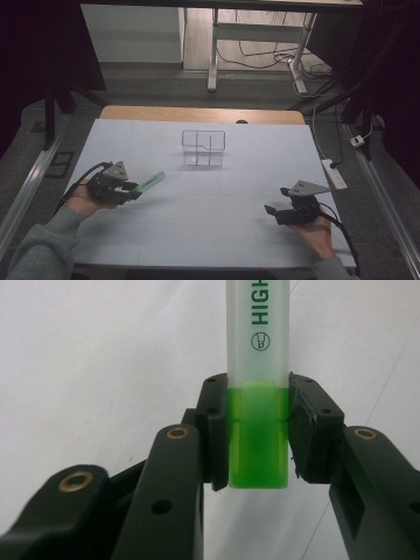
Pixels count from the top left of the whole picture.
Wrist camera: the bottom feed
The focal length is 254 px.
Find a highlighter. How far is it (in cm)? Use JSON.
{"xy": [258, 390], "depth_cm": 9.0}
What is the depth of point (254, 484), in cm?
9.4
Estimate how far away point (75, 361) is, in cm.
18.5
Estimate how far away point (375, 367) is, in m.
0.176
